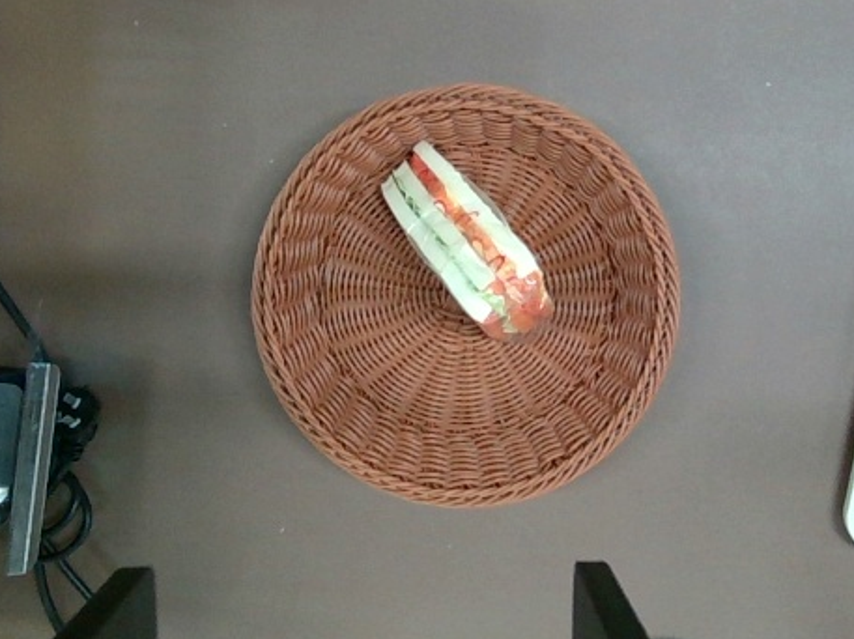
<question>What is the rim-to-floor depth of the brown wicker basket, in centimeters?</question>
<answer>~4.5 cm</answer>
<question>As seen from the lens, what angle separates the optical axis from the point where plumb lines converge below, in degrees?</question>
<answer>~10°</answer>
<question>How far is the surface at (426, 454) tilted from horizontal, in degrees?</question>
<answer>~49°</answer>
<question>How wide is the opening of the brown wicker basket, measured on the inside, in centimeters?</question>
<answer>~27.6 cm</answer>
